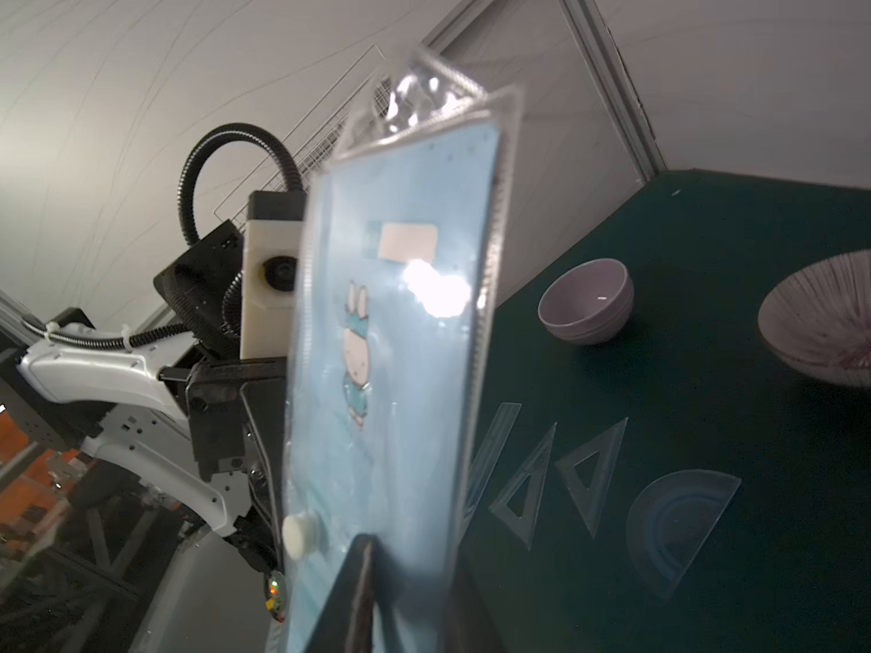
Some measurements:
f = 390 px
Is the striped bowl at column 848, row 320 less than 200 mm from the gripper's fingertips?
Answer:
Nope.
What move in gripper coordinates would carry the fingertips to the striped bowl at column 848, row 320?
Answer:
356 mm right, 40 mm down, 222 mm forward.
